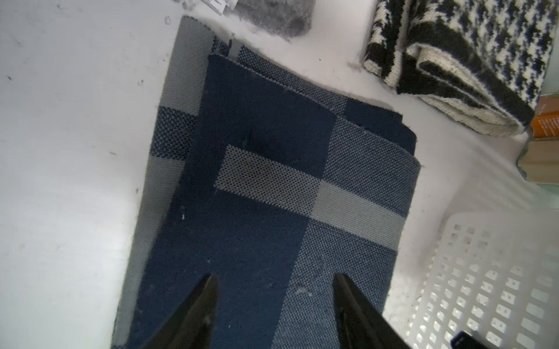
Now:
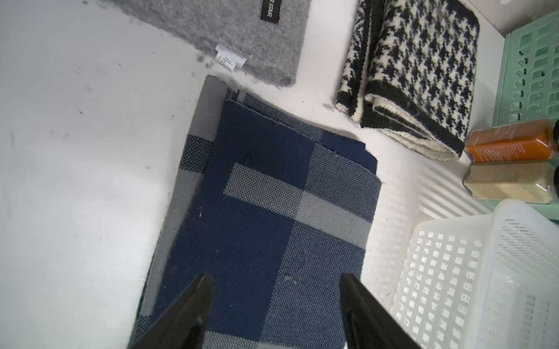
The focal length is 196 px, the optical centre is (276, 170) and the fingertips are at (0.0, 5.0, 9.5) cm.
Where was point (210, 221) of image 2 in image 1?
[197, 224]
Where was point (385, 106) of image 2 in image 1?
[437, 60]
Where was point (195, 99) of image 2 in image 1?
[168, 54]
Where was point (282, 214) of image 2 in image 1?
[294, 211]
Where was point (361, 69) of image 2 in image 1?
[401, 11]
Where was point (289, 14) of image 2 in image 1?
out of view
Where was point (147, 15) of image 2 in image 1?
out of view
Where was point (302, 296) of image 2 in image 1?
[318, 310]
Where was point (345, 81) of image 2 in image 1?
[378, 28]
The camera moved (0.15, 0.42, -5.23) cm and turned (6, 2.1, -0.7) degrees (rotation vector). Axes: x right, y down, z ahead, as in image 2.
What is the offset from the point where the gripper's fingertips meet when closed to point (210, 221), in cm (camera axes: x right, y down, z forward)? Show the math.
Same point in image 1: (197, 224)
Lens distortion: small
Without the rotation = (197, 224) rotated by (-6, -2.1, 0.7) degrees = (185, 247)
Disparity in y = 247 - 221 = 26 px
Pixels from centre = 247 - 170 = 77 px
Depth = (focal length * move down - pixels from centre * move ahead) / disparity = (196 * 0.42 - 77 * (-5.23)) / 26 = (82.32 - (-402.71)) / 26 = 485.03 / 26 = 18.7 cm
Right of the camera ≈ -6.3 cm
Down from the camera ≈ 4.6 cm
From the fingertips = (right, down, depth) - fingertips = (-6.3, 4.6, 18.7) - (0.0, 5.0, 9.5) = (-6.3, -0.4, 9.2) cm
Between the fingers? no
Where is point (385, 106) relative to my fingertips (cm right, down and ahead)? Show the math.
Same point in image 1: (437, 60)
Lens distortion: small
Without the rotation = (437, 60) rotated by (-6, -2.1, 0.7) degrees = (419, 90)
Disparity in x = 419 - 385 = 34 px
Pixels from centre = 419 - 276 = 143 px
Depth = (focal length * move right - pixels from centre * move ahead) / disparity = (196 * 0.15 - 143 * (-5.23)) / 34 = (29.4 - (-747.89)) / 34 = 777.29 / 34 = 22.9 cm
Right of the camera ≈ 12.8 cm
Down from the camera ≈ -7.1 cm
From the fingertips = (right, down, depth) - fingertips = (12.8, -7.1, 22.9) - (0.0, 5.0, 9.5) = (12.8, -12.1, 13.4) cm
Between the fingers? no
